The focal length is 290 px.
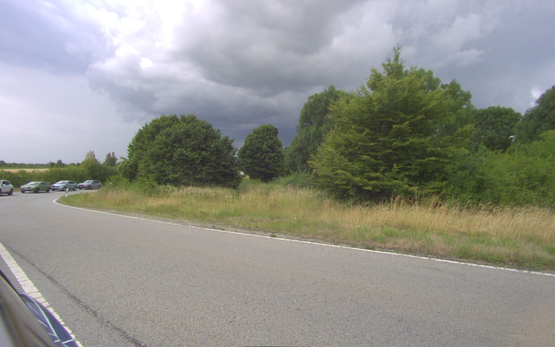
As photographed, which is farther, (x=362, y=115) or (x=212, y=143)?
(x=212, y=143)

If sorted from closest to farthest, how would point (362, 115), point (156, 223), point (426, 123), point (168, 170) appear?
point (156, 223) → point (426, 123) → point (362, 115) → point (168, 170)

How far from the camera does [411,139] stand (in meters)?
11.2

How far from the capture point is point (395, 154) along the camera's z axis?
12631 millimetres

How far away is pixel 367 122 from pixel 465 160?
442 cm

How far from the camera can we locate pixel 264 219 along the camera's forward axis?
400 inches

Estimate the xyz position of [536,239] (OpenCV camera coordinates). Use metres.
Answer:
(5.57, 1.38, 6.10)

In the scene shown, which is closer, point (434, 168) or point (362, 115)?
point (434, 168)

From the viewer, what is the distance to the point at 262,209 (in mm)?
12184

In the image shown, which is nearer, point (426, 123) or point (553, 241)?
point (553, 241)

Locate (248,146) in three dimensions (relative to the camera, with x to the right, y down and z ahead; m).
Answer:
(-4.21, -4.27, 48.66)

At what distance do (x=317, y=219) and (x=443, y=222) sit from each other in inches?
154

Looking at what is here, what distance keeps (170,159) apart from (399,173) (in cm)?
1821

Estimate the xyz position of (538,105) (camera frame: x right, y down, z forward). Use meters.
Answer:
(23.28, -5.74, 25.26)

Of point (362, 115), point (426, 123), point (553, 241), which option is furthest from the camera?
point (362, 115)

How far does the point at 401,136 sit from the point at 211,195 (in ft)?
39.0

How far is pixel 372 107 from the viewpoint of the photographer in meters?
12.0

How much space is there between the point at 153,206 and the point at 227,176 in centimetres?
1151

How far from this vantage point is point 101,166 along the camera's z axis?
2579 inches

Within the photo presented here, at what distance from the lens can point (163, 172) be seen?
2343cm

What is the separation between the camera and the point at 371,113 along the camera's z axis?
12.5 metres

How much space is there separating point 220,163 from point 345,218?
1755 centimetres

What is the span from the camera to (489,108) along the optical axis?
35544 millimetres
